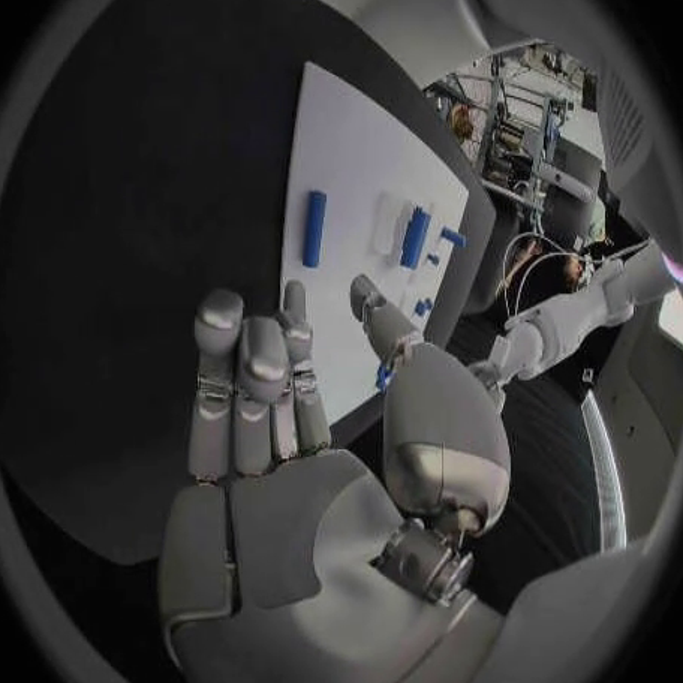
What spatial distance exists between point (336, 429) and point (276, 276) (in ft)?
1.059

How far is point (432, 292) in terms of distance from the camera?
0.408 m

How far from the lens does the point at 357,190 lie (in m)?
0.171

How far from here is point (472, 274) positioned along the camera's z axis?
0.630 metres

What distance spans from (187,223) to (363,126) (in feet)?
0.518

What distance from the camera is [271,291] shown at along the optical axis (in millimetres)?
169

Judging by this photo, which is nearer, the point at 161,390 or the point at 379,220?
the point at 161,390

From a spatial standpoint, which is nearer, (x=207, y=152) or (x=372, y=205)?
(x=207, y=152)

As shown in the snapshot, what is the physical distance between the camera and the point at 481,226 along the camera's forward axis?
0.481 meters

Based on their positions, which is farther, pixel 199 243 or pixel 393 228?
pixel 393 228

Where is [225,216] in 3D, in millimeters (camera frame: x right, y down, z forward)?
(-81, -70, 115)

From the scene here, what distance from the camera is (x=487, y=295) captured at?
4.219 feet

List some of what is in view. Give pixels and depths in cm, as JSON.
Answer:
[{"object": "peg", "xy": [316, 229], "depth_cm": 14.5}]

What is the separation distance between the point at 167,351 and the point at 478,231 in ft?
2.300

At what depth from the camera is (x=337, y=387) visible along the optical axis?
0.318 metres

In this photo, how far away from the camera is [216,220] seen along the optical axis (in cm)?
11.3

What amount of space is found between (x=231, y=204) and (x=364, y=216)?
0.427 ft

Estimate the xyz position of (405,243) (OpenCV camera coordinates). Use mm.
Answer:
(79, -97, 231)
